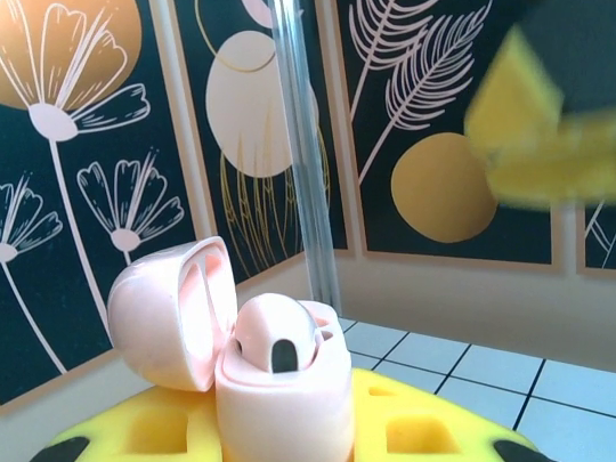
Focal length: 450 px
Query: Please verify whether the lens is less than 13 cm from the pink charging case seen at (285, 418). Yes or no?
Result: Yes.
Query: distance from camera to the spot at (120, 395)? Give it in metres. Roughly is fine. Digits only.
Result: 0.60
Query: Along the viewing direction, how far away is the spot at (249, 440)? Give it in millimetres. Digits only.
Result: 64
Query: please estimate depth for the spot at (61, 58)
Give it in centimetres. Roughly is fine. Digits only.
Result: 52
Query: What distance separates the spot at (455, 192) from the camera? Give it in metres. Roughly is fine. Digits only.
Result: 0.73
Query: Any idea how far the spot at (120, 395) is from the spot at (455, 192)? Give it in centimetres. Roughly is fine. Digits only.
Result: 58
